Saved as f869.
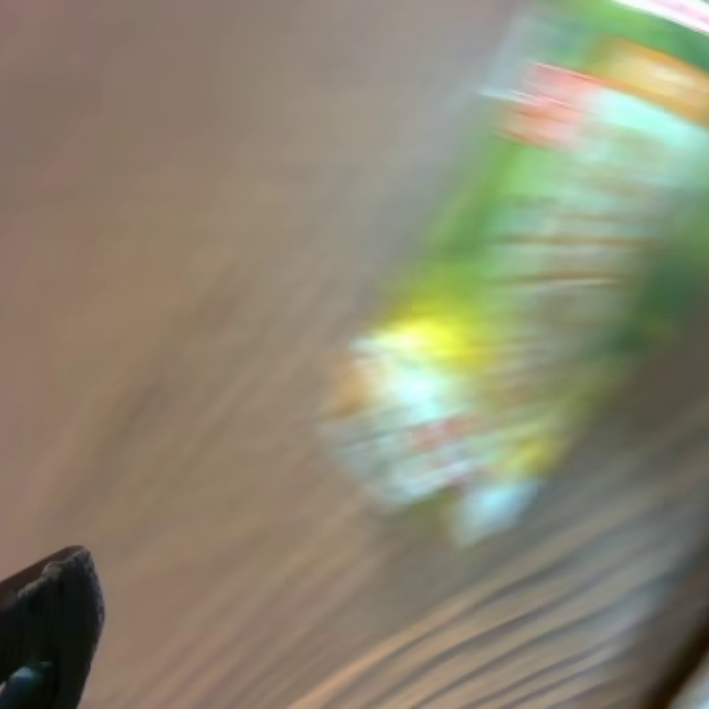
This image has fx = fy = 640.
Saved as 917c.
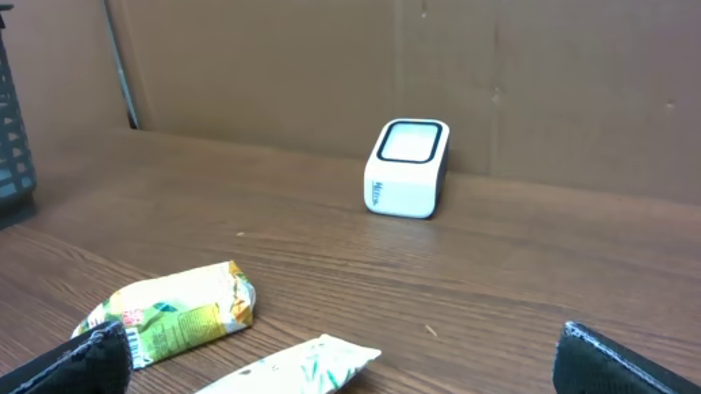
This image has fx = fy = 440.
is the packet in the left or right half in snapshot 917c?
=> Left.
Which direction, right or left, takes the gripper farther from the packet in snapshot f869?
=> Left.
